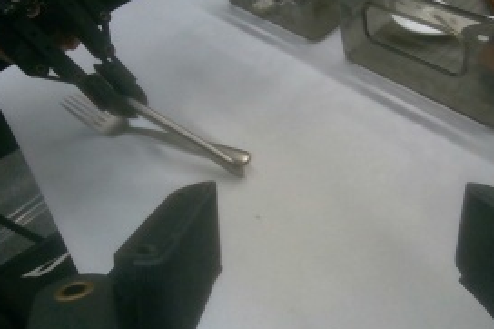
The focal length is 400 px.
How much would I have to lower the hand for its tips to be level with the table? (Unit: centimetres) Roughly 11.5 centimetres.
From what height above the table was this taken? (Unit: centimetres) Roughly 20.8 centimetres.
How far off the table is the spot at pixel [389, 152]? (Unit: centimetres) Roughly 0.0 centimetres.
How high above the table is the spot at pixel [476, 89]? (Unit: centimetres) Roughly 2.8 centimetres.
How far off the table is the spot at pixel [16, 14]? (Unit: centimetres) Roughly 12.1 centimetres.
